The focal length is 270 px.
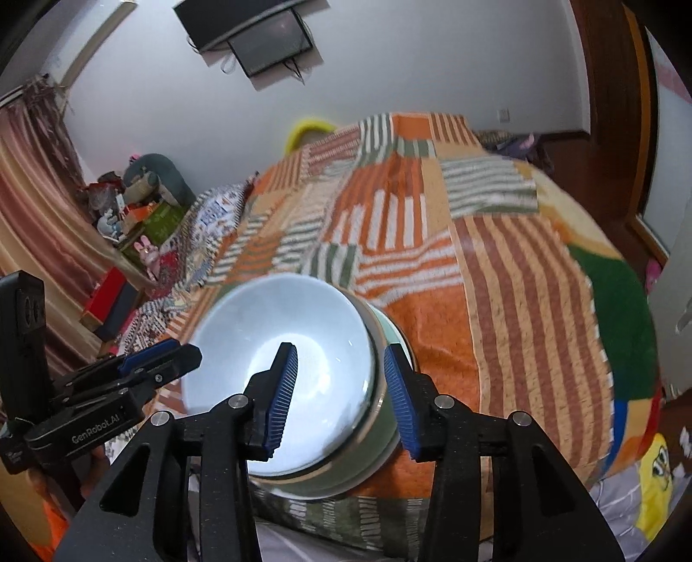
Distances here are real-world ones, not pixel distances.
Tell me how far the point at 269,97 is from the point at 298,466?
5.405ft

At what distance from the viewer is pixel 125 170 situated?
1333 mm

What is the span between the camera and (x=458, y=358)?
0.631 feet

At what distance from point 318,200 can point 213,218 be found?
1.567 feet

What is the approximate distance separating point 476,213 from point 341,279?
177mm

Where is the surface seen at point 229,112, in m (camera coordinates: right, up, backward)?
(-0.648, 1.038, -1.245)

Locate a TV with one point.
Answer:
[268, 39]

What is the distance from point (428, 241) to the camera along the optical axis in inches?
11.59

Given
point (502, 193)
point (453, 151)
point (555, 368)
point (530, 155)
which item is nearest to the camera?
point (555, 368)

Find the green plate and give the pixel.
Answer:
(389, 333)

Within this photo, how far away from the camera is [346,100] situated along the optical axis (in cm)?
124.9

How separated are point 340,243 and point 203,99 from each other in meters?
1.560

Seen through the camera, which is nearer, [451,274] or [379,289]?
[451,274]

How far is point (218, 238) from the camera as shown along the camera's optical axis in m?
0.762

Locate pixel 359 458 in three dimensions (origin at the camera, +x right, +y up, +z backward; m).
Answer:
(0.013, -0.110, -0.147)

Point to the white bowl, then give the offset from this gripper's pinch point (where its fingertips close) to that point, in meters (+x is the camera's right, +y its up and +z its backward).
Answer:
(317,360), offset (-0.018, -0.021, -0.075)

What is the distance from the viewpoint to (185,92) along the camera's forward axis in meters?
1.092

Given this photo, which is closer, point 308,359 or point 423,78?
point 308,359

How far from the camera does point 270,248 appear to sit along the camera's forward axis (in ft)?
1.555

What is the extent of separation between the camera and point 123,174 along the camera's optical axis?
4.462ft
